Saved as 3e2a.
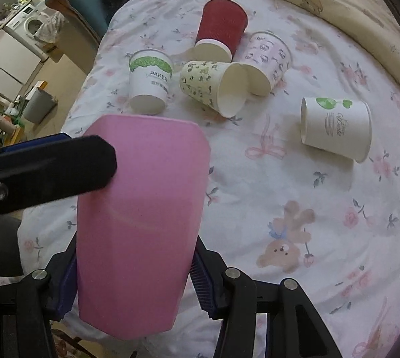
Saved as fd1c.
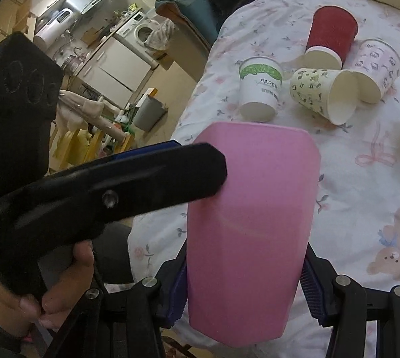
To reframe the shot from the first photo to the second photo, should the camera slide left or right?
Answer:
left
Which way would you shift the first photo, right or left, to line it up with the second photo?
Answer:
right
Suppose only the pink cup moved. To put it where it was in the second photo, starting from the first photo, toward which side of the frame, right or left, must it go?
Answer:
right
